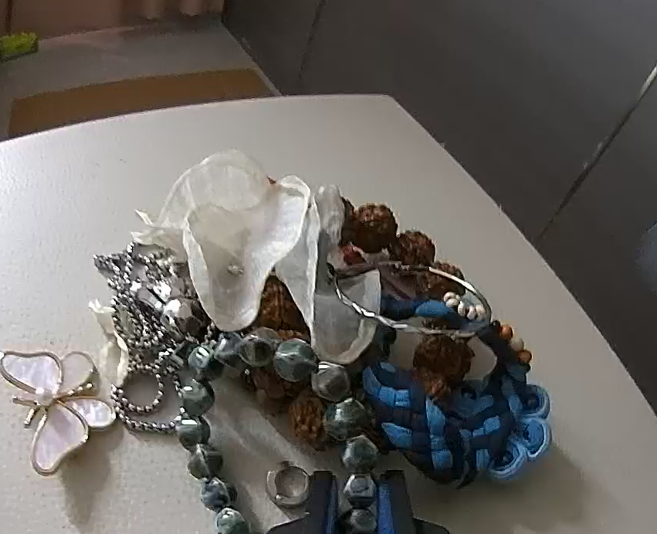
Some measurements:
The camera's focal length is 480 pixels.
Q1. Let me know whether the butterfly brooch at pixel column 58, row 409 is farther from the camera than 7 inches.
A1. No.

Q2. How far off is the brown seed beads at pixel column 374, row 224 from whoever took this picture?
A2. 0.173 metres, roughly.

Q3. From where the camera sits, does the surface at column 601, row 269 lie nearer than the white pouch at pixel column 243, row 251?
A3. No.

